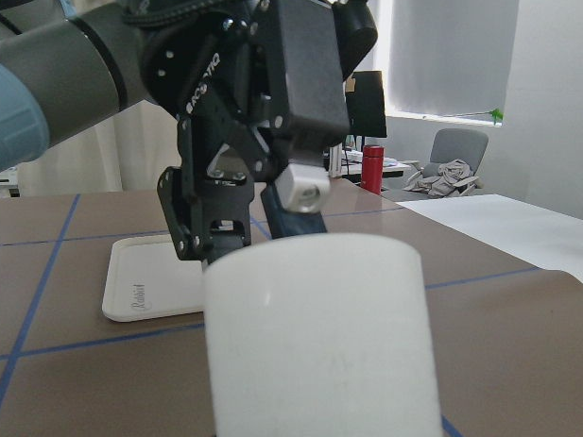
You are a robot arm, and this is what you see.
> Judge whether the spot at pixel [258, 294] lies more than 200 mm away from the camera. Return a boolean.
False
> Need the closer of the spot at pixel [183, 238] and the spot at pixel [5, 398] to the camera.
The spot at pixel [183, 238].
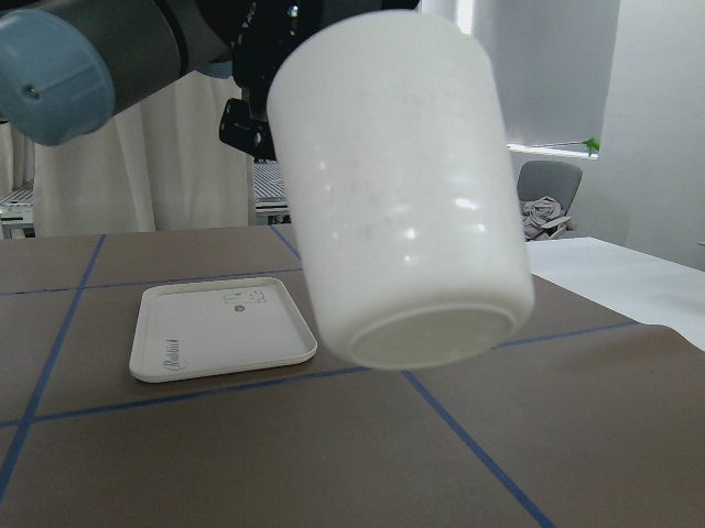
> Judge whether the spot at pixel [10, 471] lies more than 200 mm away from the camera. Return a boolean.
True
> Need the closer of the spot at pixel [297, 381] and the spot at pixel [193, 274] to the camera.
The spot at pixel [297, 381].
